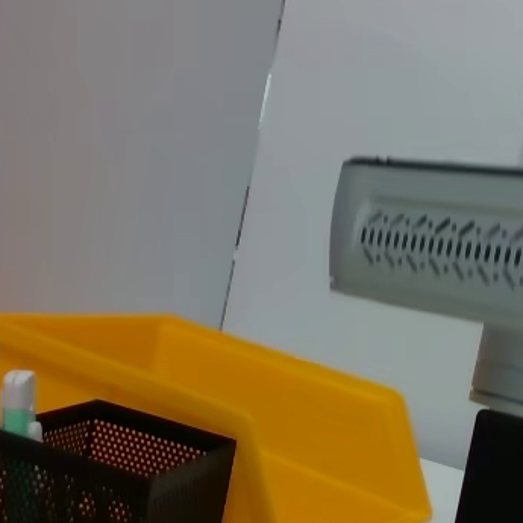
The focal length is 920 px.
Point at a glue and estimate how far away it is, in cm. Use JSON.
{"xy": [20, 413], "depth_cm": 34.3}
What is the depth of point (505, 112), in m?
0.83
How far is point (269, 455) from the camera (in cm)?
54.5
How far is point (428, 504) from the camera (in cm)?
50.3
